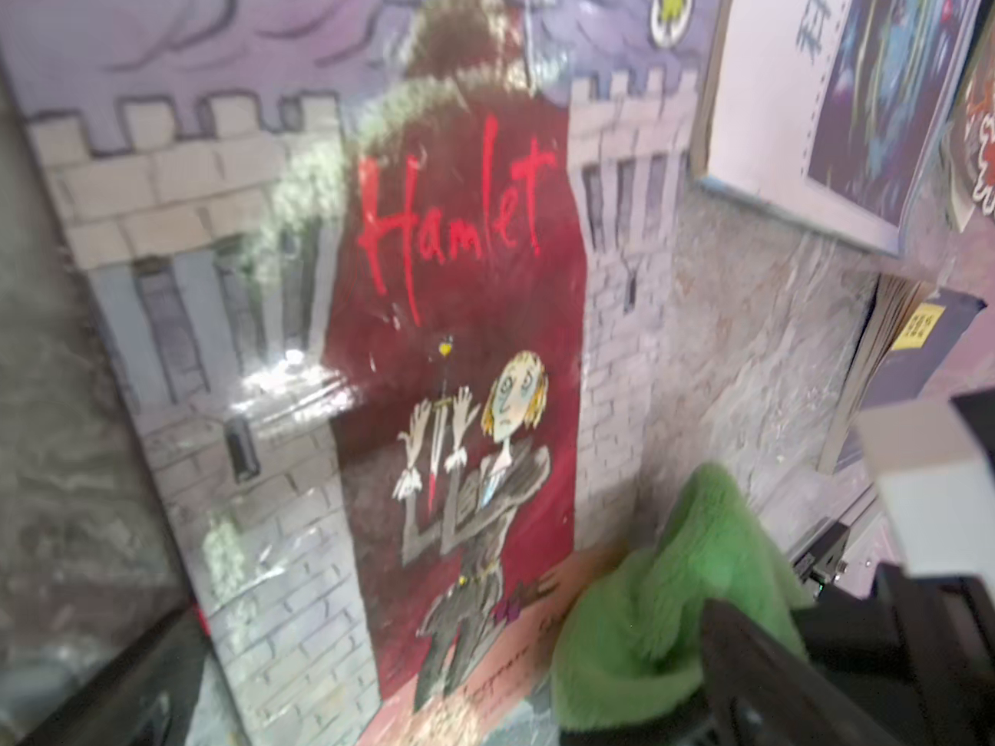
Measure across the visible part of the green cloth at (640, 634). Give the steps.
Actual size ≈ 8.6 cm
Opposite edges: (553, 693), (775, 546)
Size in the image = √((775 - 553)² + (693 - 546)²) = 266 px
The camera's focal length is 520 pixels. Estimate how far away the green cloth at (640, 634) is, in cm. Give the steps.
Distance = focal length · actual size / size in the image = 520 · 8.6 / 266 = 16.8 cm
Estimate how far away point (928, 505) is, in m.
0.115
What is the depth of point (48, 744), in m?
0.064
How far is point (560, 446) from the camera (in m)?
0.156
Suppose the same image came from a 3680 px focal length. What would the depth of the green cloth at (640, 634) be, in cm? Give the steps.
Distance = focal length · actual size / size in the image = 3680 · 8.6 / 266 = 119.0 cm
